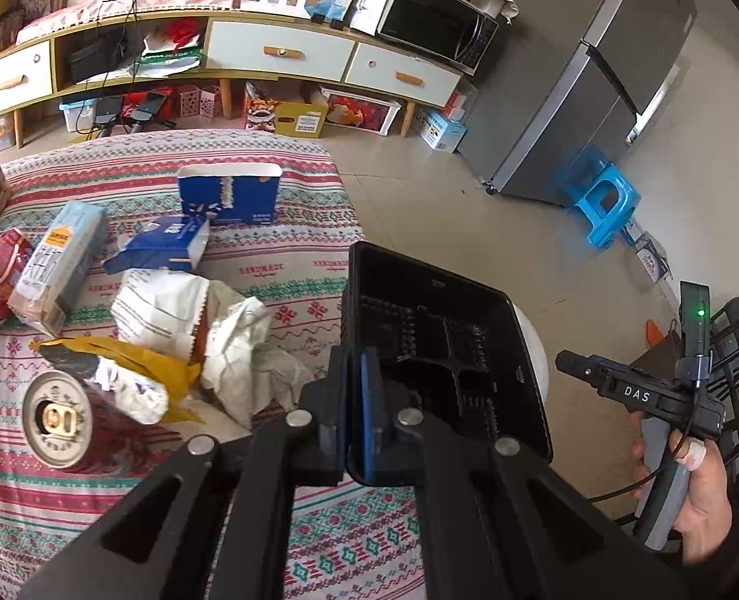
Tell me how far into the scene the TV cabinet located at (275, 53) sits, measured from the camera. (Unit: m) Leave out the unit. 0.718
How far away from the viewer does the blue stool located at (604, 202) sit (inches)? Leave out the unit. 61.6
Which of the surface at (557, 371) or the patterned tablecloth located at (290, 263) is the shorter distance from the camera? patterned tablecloth located at (290, 263)
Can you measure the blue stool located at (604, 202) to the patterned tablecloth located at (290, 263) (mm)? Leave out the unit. 2155
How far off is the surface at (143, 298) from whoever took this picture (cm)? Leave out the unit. 17.2
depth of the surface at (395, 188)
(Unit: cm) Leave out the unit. 99.1
